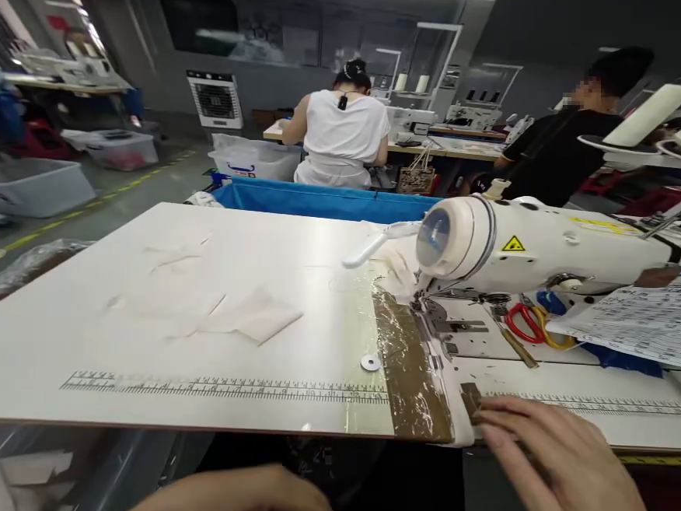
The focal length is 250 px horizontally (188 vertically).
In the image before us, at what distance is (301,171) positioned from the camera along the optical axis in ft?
4.196

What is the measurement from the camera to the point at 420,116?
1.341 metres

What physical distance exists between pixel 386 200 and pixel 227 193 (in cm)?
56.6

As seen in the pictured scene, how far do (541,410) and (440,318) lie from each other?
0.633 feet

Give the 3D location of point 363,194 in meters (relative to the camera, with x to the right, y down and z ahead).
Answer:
(0.082, -0.286, 0.883)

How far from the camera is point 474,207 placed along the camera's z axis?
0.224 metres

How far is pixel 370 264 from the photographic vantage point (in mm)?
497

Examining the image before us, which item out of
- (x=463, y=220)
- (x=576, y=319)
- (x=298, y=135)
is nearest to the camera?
(x=463, y=220)

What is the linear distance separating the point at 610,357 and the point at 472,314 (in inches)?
7.65

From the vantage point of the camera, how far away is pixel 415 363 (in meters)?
0.316

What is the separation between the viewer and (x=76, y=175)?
5.409 feet

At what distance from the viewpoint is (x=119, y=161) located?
1938 millimetres

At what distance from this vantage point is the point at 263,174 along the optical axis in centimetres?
137.9

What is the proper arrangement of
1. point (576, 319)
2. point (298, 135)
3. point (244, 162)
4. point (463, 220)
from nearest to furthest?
point (463, 220) → point (576, 319) → point (298, 135) → point (244, 162)

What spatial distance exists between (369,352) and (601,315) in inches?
10.78

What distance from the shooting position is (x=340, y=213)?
88.3 cm

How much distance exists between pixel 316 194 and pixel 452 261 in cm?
70.8

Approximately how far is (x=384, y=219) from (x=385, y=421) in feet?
2.593

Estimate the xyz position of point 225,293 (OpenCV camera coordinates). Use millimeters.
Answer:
(-174, 77, 372)

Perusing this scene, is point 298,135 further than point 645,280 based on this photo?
Yes

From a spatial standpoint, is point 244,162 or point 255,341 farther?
point 244,162

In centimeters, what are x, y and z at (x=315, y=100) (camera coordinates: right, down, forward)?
(-9.6, -80.6, 99.3)
